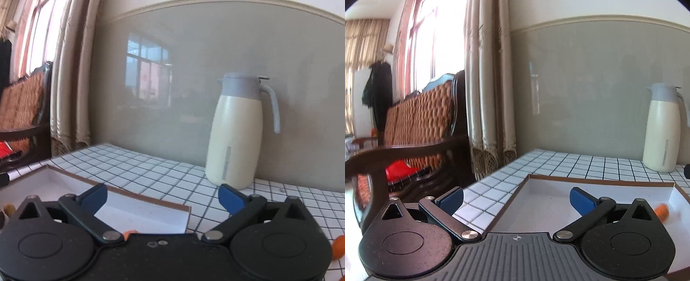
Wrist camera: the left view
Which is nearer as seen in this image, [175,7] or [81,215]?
[81,215]

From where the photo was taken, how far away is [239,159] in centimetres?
37.3

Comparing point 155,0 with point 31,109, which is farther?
point 31,109

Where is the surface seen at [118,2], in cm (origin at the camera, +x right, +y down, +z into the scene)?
(-23.8, -63.1, 58.1)

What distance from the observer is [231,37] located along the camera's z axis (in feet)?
1.42

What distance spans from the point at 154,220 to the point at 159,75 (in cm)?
45.4

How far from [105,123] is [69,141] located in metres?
0.18

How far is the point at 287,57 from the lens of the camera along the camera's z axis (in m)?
0.38

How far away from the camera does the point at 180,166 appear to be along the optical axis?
51.4cm

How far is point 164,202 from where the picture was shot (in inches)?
10.22

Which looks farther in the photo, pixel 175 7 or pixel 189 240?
pixel 175 7

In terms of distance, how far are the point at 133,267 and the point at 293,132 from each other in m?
0.52

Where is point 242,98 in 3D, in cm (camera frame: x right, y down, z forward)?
(15.6, -9.3, 35.8)

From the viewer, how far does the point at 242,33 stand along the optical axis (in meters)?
0.42

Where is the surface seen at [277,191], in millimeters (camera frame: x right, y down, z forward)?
(279, 131, 382)

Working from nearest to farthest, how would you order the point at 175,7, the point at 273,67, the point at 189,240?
the point at 189,240, the point at 273,67, the point at 175,7

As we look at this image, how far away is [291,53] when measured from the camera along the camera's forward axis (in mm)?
367

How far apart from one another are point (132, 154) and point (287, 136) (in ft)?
1.63

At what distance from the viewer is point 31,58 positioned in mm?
1259

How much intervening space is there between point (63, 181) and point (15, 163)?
568 mm

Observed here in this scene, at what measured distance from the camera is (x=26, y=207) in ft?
0.20

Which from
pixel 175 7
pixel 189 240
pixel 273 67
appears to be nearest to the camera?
pixel 189 240

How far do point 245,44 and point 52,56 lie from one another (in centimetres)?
137.8
